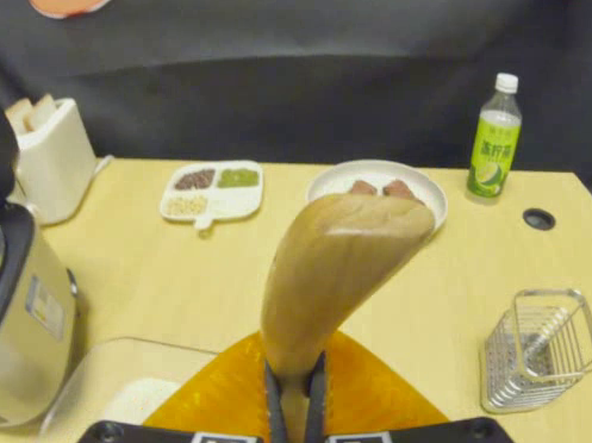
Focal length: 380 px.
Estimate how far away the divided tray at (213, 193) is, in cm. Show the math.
True size ≈ 16.1 cm
Edge pixels: (162, 198), (263, 194)
Apparent size = sqrt((263 - 162)^2 + (198 - 194)^2) = 101 px
Depth = focal length * true size / apparent size = 380 * 16.1 / 101 = 60.6 cm
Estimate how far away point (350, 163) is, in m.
0.60
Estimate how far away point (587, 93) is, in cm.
58.9
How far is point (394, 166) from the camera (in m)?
0.59
